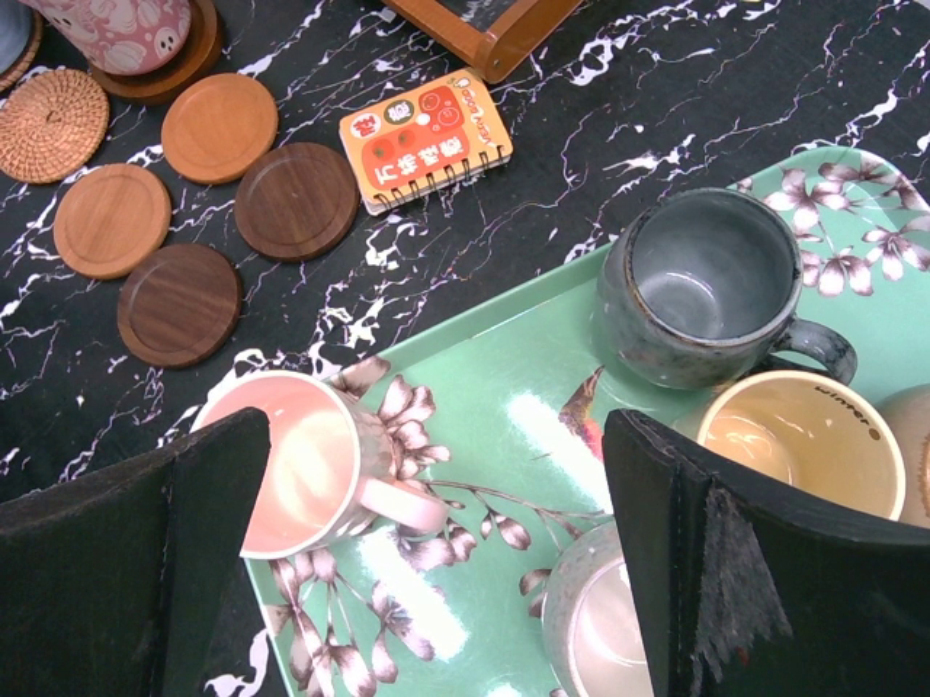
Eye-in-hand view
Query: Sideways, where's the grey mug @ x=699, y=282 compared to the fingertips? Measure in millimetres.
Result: right by 152
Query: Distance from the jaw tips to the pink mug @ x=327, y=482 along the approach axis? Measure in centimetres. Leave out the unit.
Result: 7.7
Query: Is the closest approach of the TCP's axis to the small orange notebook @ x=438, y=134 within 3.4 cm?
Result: No
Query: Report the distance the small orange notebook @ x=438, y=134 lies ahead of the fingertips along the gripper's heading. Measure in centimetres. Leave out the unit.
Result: 27.9
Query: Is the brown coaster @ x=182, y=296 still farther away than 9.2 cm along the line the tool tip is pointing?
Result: Yes
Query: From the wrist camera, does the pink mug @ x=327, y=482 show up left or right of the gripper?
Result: left
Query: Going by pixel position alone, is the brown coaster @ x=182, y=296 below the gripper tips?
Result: No
